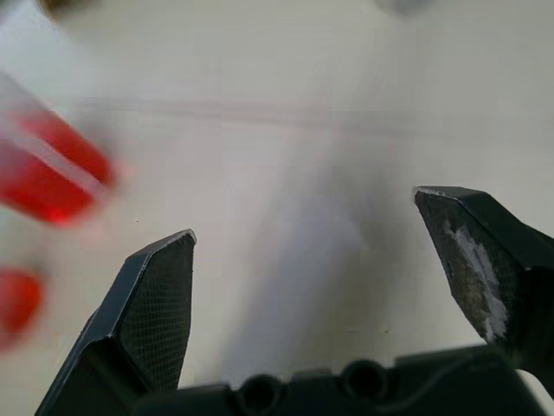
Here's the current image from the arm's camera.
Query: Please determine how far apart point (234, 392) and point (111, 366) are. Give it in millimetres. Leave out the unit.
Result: 24
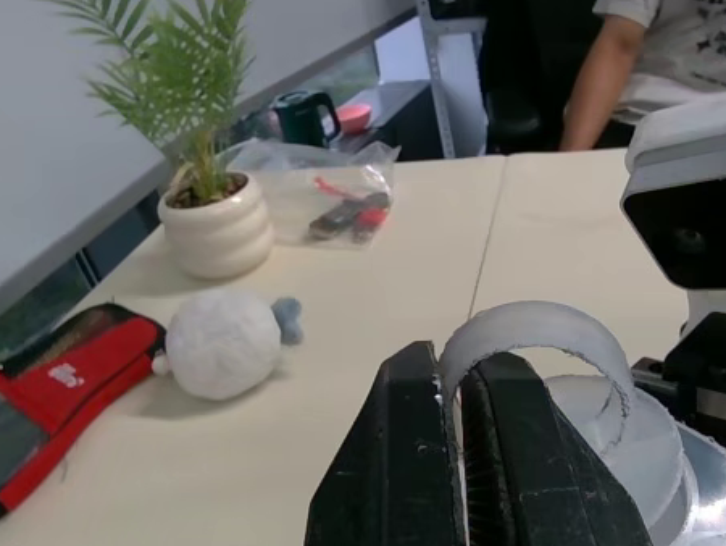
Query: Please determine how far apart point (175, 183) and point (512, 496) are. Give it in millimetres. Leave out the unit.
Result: 545
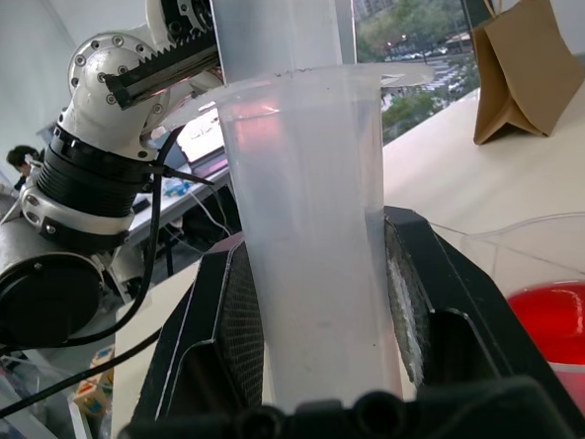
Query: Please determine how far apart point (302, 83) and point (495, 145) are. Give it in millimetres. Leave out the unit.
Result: 616
